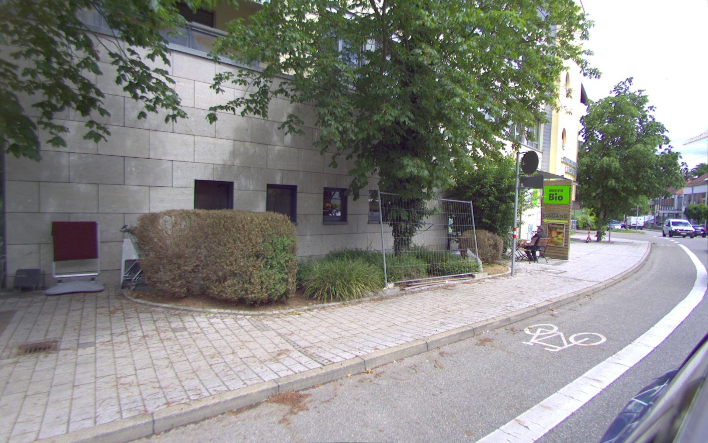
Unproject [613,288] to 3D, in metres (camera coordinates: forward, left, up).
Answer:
(8.78, -6.35, -1.63)

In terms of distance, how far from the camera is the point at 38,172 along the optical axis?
6.07 m

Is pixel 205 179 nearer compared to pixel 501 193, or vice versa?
pixel 205 179

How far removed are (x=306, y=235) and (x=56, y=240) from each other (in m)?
4.81

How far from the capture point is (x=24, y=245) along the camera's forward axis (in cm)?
603

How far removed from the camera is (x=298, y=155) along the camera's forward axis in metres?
8.73

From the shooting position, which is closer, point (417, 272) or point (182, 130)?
point (182, 130)

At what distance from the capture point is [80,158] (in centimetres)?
634

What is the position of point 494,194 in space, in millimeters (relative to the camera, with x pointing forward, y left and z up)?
(11344, -4493, 674)

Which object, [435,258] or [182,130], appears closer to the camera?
[182,130]

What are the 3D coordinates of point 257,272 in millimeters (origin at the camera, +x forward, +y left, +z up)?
(5545, 1388, -803)

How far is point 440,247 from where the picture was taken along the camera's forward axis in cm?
1256

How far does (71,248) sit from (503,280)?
8.84 m

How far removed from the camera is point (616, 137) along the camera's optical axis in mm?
23939

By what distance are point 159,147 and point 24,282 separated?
2990 mm

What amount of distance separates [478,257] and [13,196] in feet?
33.9

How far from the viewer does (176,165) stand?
7.18m

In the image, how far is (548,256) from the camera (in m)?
14.2

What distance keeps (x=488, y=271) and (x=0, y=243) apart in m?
10.5

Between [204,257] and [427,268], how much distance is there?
4.73 metres

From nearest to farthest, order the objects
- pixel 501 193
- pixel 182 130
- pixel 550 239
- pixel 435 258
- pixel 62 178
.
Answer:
pixel 62 178 → pixel 182 130 → pixel 435 258 → pixel 501 193 → pixel 550 239

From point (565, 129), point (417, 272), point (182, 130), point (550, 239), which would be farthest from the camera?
point (565, 129)

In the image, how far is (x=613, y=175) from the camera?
23.8 meters
